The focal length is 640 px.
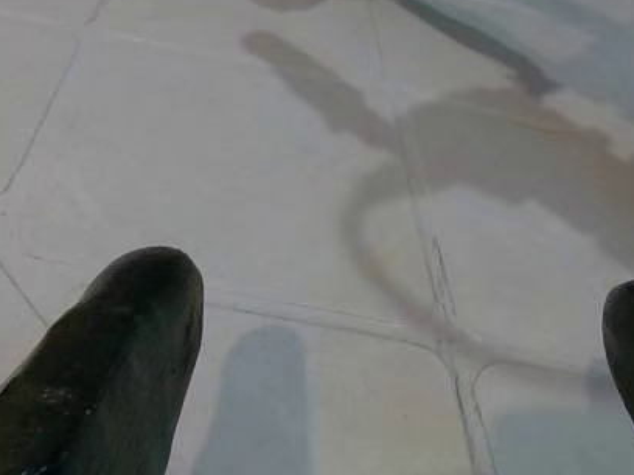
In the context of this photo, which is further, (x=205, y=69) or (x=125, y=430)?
(x=205, y=69)

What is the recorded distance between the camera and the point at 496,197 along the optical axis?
19.7 centimetres

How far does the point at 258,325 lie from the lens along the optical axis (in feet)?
0.488

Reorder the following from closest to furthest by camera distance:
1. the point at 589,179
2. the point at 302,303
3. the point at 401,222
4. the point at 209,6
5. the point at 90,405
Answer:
the point at 90,405, the point at 302,303, the point at 401,222, the point at 589,179, the point at 209,6

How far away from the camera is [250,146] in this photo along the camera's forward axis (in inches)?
7.78

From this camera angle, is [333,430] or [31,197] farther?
[31,197]

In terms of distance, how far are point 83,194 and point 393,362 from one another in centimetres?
9.3

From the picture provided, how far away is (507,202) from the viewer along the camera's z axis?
0.196 meters

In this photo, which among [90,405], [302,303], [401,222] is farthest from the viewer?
[401,222]

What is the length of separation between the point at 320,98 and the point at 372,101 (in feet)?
0.061

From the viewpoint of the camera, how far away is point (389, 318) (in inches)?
6.11

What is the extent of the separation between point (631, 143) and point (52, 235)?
0.201m

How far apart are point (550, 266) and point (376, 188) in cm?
5.6

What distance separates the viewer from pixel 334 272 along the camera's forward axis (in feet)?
0.540

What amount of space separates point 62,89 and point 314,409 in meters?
0.135

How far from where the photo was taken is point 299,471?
124mm

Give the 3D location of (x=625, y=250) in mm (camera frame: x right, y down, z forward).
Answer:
(94, 4, 187)

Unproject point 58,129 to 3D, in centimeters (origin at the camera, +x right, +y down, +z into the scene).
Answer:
(-7.5, -3.1, 19.1)

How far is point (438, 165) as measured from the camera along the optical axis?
204 mm

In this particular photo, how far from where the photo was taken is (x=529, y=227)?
189 mm

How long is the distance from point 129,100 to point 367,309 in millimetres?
106

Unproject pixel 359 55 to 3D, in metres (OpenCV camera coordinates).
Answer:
(0.017, -0.071, 0.249)

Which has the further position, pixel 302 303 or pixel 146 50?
pixel 146 50
